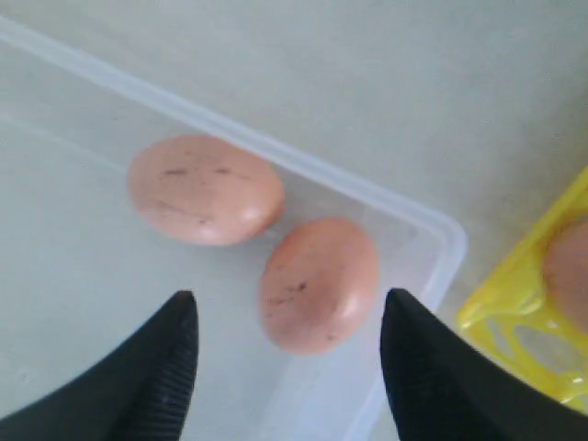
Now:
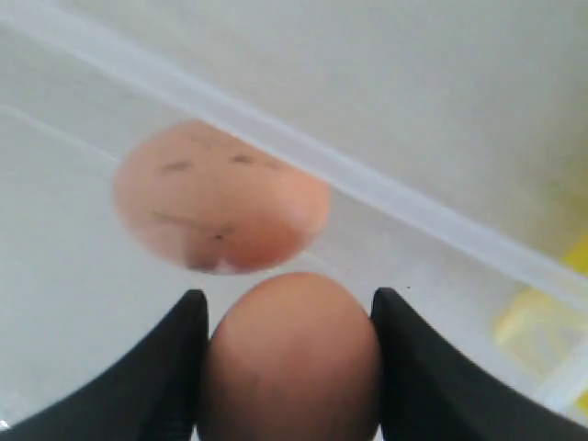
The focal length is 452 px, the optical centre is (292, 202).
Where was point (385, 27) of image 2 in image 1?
[374, 91]
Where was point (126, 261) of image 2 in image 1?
[163, 267]
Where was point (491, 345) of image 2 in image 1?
hidden
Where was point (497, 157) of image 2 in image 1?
[460, 191]
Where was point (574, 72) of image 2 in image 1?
[516, 128]
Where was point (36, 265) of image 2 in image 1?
[89, 269]
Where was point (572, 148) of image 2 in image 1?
[517, 185]
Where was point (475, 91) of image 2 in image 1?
[442, 140]
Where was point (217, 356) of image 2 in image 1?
moved
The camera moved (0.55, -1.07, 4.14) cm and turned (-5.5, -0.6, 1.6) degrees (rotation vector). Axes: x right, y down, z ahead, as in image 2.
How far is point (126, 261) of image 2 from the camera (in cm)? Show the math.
Match in image 1: (163, 267)
Lens distortion: small
Corrected for the turn = (163, 267) rotated by (5.5, 0.6, -1.6) degrees = (171, 227)
Disparity in x = 171 − 126 = 45 px
Pixels from centre = 171 − 292 = -121 px
Depth = (focal length × move right − pixels from centre × move ahead) / disparity = (452 × 0.55 − (-121) × 4.14) / 45 = (248.6 − (-500.94)) / 45 = 749.54 / 45 = 16.7 cm
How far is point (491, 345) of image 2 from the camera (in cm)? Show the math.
Match in image 1: hidden, so can't triangulate
Estimated depth ≈ 17.4 cm
